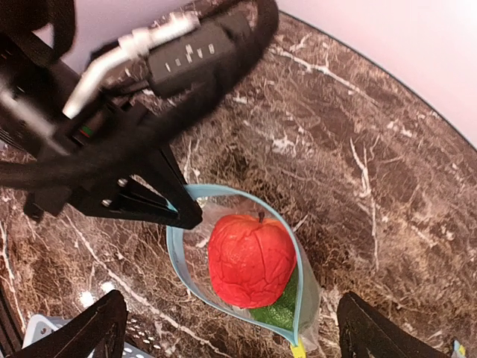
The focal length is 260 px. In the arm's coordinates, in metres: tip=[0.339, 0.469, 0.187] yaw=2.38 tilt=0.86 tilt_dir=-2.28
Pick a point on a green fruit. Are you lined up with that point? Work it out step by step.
Green fruit: at (279, 315)
Going straight down, the gripper lands at: (239, 300)
Error right in the image ≈ 0.028 m
Error up in the image ≈ -0.013 m
Image right, in the arm's axes = (cos(yaw), sin(yaw)) = (cos(2.38), sin(2.38)) = (-0.724, 0.690)
Image up, in the arm's axes = (-sin(yaw), cos(yaw)) = (-0.690, -0.724)
Move = error right × image right + error up × image up = 0.028 × (-0.724, 0.690) + (-0.013) × (-0.690, -0.724) = (-0.011, 0.029) m
Goal = tip + move = (0.339, 0.469) + (-0.011, 0.029) = (0.328, 0.498) m
Distance to move = √((-0.011)² + 0.029²) = 0.031 m
Lined up (within 0.02 m)? 0.031 ≥ 0.02, so no
